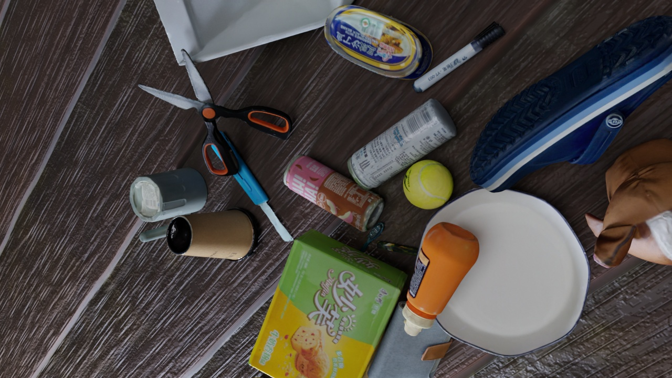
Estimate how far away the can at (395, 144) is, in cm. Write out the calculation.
Endpoints: (352, 177), (448, 113)
Real size ~ 15.6 cm
Size in pixels = sqrt((448 - 352)**2 + (177 - 113)**2) = 115 px
Focal length ~ 480 px
Distance = focal length * real size / size in pixels = 480 * 15.6 / 115 = 65.1 cm
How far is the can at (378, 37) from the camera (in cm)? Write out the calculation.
Endpoints: (325, 22), (430, 64)
Real size ~ 15.2 cm
Size in pixels = sqrt((430 - 325)**2 + (64 - 22)**2) = 113 px
Distance = focal length * real size / size in pixels = 480 * 15.2 / 113 = 64.6 cm
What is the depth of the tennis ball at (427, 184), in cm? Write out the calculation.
Endpoints: (402, 184), (453, 184)
Real size ~ 6.7 cm
Size in pixels = 453 - 402 = 51 px
Distance = focal length * real size / size in pixels = 480 * 6.7 / 51 = 63.1 cm
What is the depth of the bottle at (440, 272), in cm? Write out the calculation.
Endpoints: (471, 232), (404, 330)
Real size ~ 14.6 cm
Size in pixels = sqrt((471 - 404)**2 + (330 - 232)**2) = 119 px
Distance = focal length * real size / size in pixels = 480 * 14.6 / 119 = 58.9 cm
